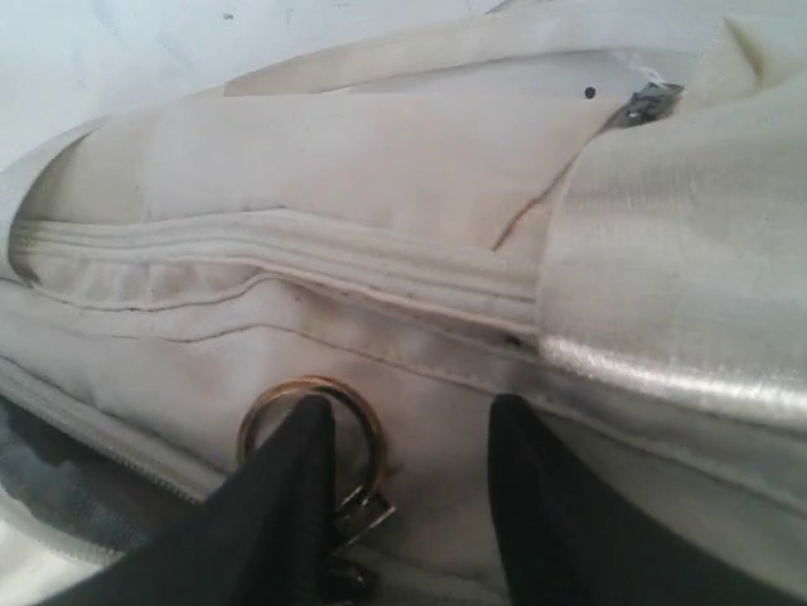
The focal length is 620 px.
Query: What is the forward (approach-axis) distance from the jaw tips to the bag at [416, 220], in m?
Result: The axial distance from the jaws to the bag at [416, 220] is 0.025 metres.
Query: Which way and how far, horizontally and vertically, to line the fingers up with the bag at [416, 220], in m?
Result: The end effector points straight at the bag at [416, 220] after shifting 0.002 metres to the right and 0.037 metres up.
